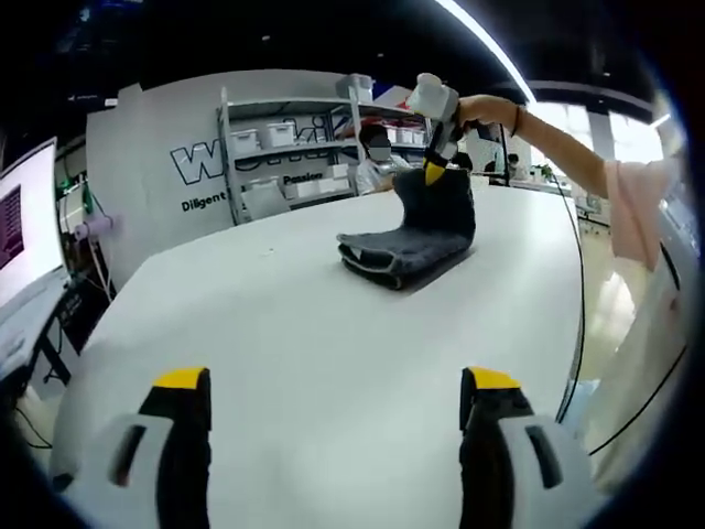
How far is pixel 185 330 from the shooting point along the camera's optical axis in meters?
0.26

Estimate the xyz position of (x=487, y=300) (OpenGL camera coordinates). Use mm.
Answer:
(170, -42, -243)

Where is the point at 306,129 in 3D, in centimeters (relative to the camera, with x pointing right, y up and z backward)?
(-60.9, 202.1, -299.4)

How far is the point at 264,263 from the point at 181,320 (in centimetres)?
21.8

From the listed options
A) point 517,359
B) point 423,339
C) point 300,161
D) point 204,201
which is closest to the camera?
point 517,359

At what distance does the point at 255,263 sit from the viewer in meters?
0.47

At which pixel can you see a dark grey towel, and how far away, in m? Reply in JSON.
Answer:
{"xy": [410, 245], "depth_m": 0.347}

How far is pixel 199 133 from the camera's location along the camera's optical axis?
203.9 centimetres

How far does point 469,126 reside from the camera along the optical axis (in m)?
0.32

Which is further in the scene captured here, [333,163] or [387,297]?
[333,163]

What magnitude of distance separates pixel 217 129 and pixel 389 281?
3.01 meters

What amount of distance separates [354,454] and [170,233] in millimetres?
2874

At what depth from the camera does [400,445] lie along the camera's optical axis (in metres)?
0.11

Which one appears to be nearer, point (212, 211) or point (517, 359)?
point (517, 359)

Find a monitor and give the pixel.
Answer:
(17, 265)

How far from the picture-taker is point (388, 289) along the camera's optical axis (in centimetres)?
30.7

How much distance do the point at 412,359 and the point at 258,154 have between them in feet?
7.64

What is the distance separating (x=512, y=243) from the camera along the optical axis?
394 millimetres

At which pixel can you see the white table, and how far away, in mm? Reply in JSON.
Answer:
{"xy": [297, 331], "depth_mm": 246}

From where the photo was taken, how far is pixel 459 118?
0.980ft
